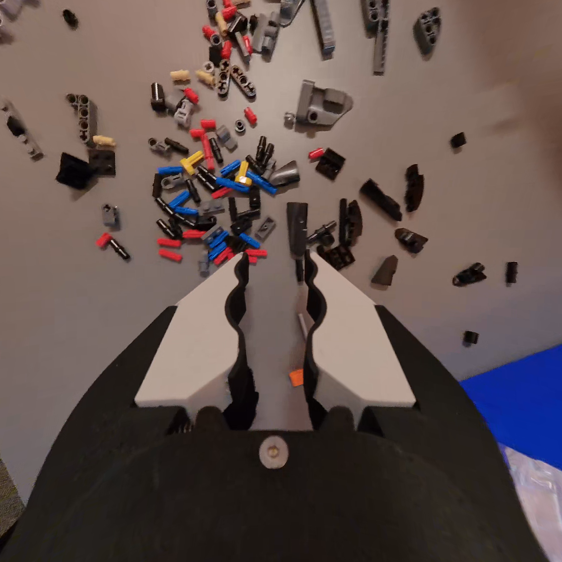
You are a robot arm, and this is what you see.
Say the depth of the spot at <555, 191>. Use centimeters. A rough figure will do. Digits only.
19
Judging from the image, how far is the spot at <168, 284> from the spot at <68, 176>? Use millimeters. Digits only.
93
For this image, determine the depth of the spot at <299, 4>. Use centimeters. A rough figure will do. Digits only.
17
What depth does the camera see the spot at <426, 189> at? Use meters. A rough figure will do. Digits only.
0.19
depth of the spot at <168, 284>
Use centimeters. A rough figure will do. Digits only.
18
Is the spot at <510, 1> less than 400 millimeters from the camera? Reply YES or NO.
YES
